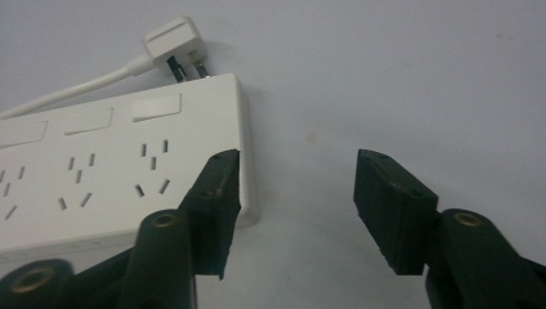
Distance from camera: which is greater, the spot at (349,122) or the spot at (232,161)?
the spot at (349,122)
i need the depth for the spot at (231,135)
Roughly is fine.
15 cm
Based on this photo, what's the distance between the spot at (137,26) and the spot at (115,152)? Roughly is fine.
14 cm
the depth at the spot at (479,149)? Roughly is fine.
15 cm
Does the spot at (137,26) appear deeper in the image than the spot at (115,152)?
yes
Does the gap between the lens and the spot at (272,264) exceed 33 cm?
no
